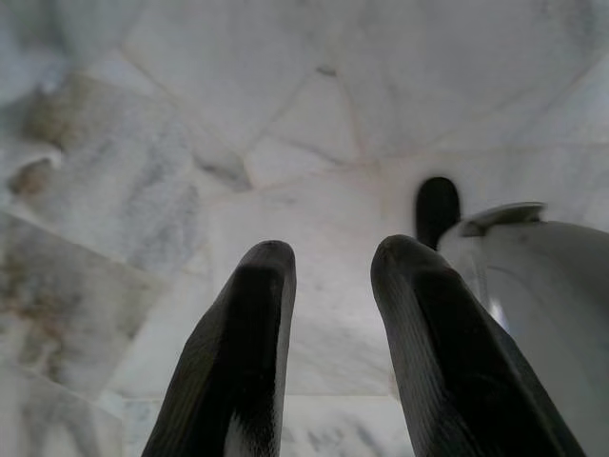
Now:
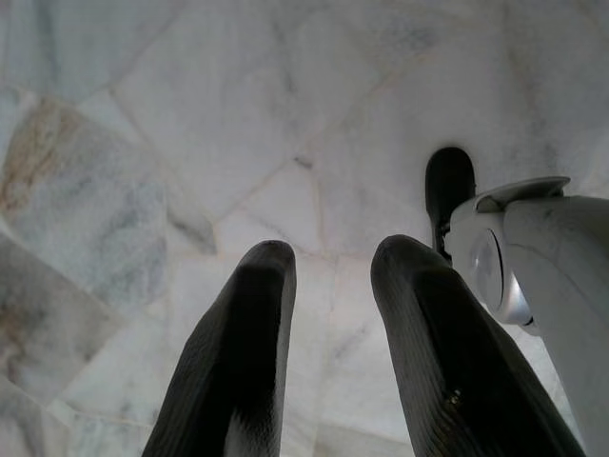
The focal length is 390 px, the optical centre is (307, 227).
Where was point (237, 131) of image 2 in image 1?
[253, 56]
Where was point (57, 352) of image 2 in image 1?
[98, 338]
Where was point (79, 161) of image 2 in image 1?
[96, 126]
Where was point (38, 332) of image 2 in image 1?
[76, 321]
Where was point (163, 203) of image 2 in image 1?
[188, 148]
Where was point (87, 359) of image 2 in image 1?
[130, 337]
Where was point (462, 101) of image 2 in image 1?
out of view
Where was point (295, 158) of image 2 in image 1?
[317, 69]
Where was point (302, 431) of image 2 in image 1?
[371, 363]
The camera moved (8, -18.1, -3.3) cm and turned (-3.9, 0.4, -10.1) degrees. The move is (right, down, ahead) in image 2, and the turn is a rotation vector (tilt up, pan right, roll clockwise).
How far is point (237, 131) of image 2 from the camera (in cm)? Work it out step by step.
Same point in image 1: (253, 56)
Lens distortion: small
Corrected for the turn = (253, 56) rotated by (3.9, -0.4, 10.1) degrees = (283, 16)
Parallax in y = 16 − 131 = -115 px
Pixels from centre = 16 − 227 = -211 px
Depth = (focal length × move down − pixels from centre × move ahead) / parallax = (390 × (-18.1) − (-211) × (-3.3)) / (-115) = (-7059 − 696.3) / (-115) = -7755.3 / (-115) = 67.4 cm
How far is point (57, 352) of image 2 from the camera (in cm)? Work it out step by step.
Same point in image 1: (98, 338)
Lens distortion: small
Corrected for the turn = (98, 338) rotated by (3.9, -0.4, 10.1) degrees = (84, 272)
Parallax in y = 272 − 352 = -80 px
Pixels from centre = 272 − 227 = 45 px
Depth = (focal length × move down − pixels from centre × move ahead) / parallax = (390 × (-18.1) − 45 × (-3.3)) / (-80) = (-7059 − (-148.5)) / (-80) = -6910.5 / (-80) = 86.4 cm
